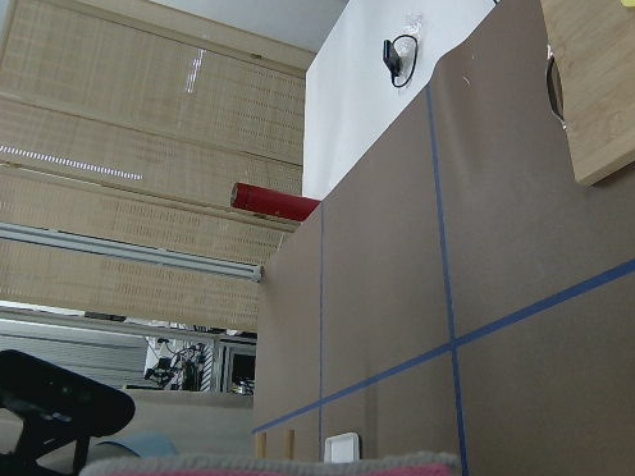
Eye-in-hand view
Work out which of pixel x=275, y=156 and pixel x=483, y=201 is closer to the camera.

Pixel x=483, y=201

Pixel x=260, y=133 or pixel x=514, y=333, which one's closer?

Pixel x=514, y=333

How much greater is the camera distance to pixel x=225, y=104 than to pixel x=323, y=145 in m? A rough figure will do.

Roughly 0.8 metres

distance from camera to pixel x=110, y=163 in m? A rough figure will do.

Roughly 2.2 metres

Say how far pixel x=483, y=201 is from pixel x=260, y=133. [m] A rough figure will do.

Roughly 1.8 metres

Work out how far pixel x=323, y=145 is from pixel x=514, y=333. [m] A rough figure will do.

Roughly 1.1 metres

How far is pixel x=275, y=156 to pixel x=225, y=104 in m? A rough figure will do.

Roughly 0.3 metres

